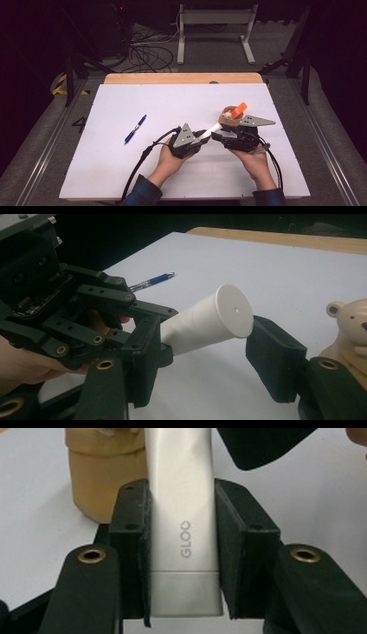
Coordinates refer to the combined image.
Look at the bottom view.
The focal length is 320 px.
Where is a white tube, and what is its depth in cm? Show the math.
Position in the image: (181, 492)
Edges: (148, 482), (213, 479)
Apparent span = √((213 - 148)² + (482 - 479)²) = 65 px
Real span ≈ 1.8 cm
Depth = focal length × real span / apparent span = 320 × 1.8 / 65 = 8.9 cm
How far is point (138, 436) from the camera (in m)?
0.202
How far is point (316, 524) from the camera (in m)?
0.229
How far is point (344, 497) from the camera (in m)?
0.249
